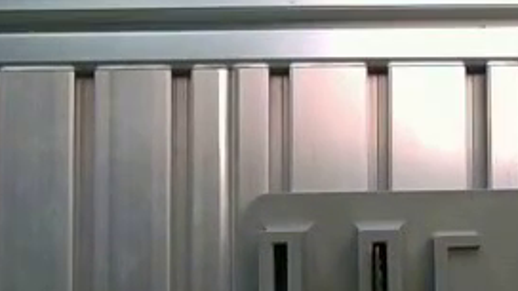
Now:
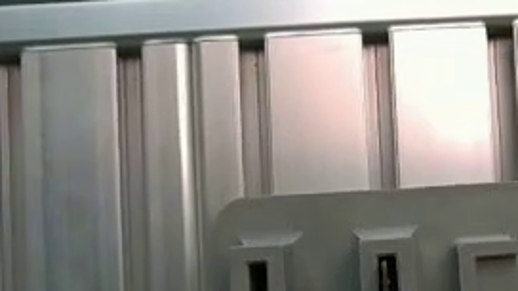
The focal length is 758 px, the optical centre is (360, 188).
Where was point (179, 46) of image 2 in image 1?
[222, 71]
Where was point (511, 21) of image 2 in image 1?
[485, 62]
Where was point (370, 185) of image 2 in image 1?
[368, 187]
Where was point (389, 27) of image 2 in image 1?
[389, 63]
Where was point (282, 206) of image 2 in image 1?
[299, 201]
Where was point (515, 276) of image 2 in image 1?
[478, 263]
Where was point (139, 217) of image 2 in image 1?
[185, 205]
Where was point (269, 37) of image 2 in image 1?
[293, 66]
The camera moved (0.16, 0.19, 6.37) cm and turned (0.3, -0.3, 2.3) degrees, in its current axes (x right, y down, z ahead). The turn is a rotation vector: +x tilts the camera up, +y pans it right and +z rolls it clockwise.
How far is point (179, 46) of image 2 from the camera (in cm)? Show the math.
Match in image 1: (222, 71)
Lens distortion: small
Corrected for the turn = (222, 71) rotated by (-0.3, 0.3, -2.3) degrees = (222, 81)
Disparity in x = 222 - 179 = 43 px
Pixels from centre = 222 - 360 = -138 px
Depth = (focal length × move right - pixels from centre × move ahead) / disparity = (758 × 0.16 - (-138) × 6.37) / 43 = (121.28 - (-879.06)) / 43 = 1000.34 / 43 = 23.3 cm
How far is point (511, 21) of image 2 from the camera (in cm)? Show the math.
Match in image 1: (485, 62)
Lens distortion: small
Corrected for the turn = (485, 62) rotated by (-0.3, 0.3, -2.3) degrees = (484, 61)
Disparity in y = 61 - 21 = 40 px
Pixels from centre = 61 - 188 = -127 px
Depth = (focal length × move down - pixels from centre × move ahead) / disparity = (758 × 0.19 - (-127) × 6.37) / 40 = (144.02 - (-808.99)) / 40 = 953.01 / 40 = 23.8 cm
